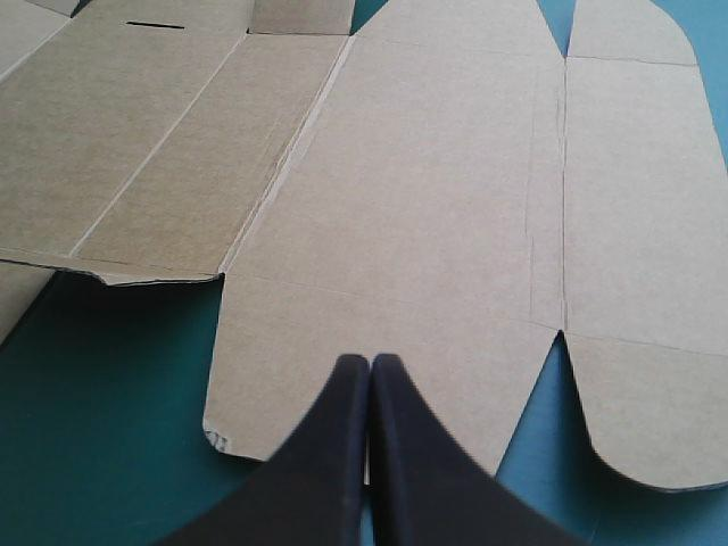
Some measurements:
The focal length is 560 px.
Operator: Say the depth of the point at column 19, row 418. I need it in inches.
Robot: 10.5 inches
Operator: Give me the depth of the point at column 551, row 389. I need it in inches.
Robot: 10.5 inches
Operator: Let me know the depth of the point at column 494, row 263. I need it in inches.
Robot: 12.5 inches
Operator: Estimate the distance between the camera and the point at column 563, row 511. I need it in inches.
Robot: 9.1 inches
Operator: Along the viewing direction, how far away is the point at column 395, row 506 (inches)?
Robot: 2.7 inches
